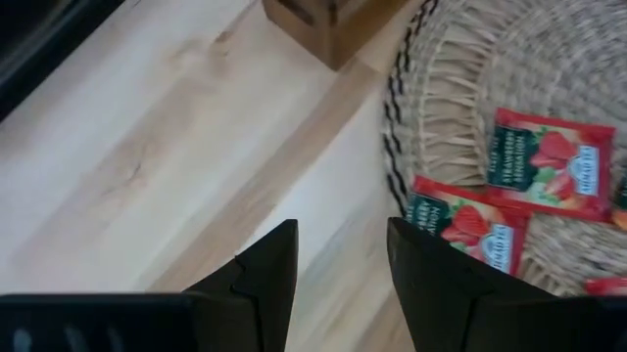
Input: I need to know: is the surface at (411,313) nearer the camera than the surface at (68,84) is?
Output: Yes.
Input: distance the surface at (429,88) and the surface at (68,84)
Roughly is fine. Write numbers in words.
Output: Twenty-nine centimetres.
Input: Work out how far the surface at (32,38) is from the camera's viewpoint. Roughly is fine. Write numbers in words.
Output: Twenty-five centimetres.
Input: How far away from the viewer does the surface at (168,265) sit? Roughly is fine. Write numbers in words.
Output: Twenty-two centimetres.
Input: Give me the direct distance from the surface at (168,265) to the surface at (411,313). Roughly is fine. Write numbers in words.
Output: Eighteen centimetres.
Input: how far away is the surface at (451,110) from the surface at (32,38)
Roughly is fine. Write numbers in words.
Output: Thirty-three centimetres.
